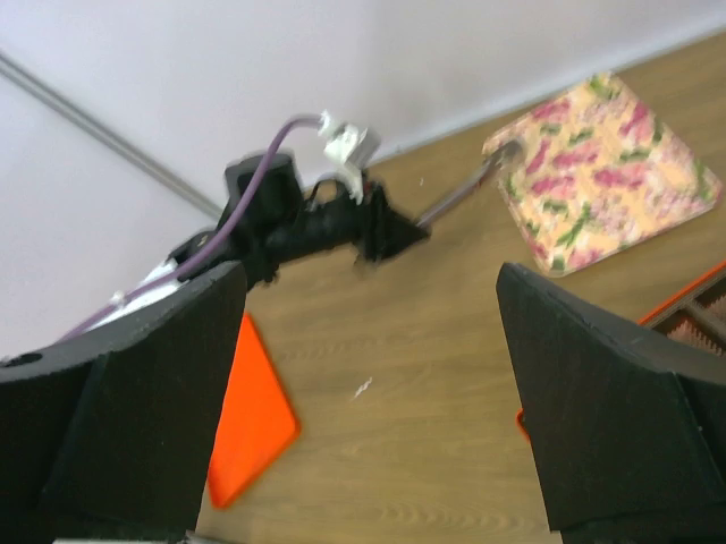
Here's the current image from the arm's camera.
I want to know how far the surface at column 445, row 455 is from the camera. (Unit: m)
0.546 m
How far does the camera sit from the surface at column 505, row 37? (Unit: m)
0.679 m
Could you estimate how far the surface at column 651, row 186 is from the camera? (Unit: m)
0.551 m
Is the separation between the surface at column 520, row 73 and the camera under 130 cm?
yes
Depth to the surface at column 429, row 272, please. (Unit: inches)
27.5 in
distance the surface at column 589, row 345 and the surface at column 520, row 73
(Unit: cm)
75.4 cm
